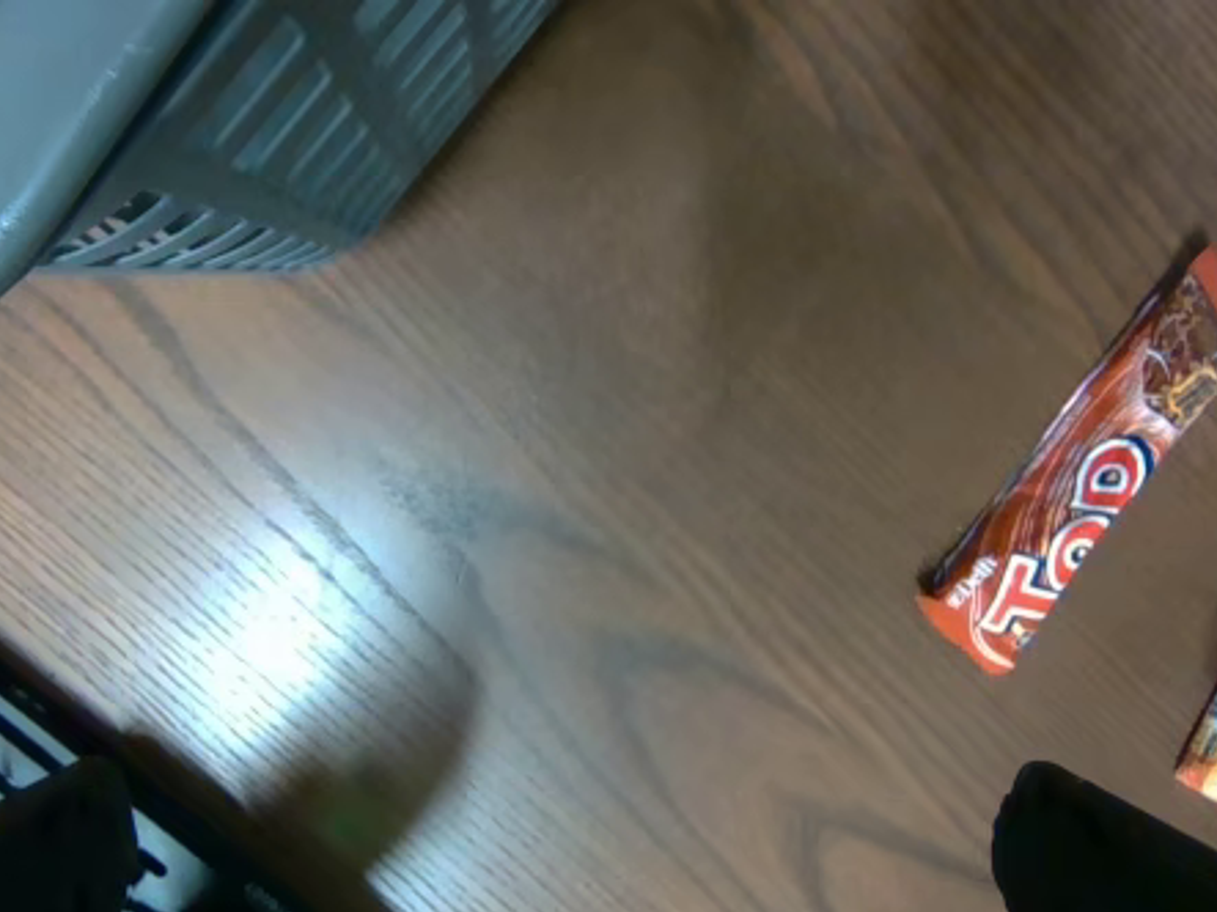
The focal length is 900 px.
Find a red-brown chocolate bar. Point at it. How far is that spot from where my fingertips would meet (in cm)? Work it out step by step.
Where the fingertips would meet: pixel (554, 812), depth ≈ 9.5 cm
Red-brown chocolate bar: pixel (1188, 344), depth ≈ 35.1 cm
Forward = object depth - fingertip depth = 35.1 - 9.5 = 25.6 cm
Right of the fingertips ≈ 24.9 cm
Down from the fingertips ≈ -9.4 cm
Total distance = √(forward² + right² + down²) = √(25.6² + 24.9² + (-9.4)²) = 36.9 cm
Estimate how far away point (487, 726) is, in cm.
38.4
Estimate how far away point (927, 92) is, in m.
0.352
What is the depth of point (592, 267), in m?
0.361
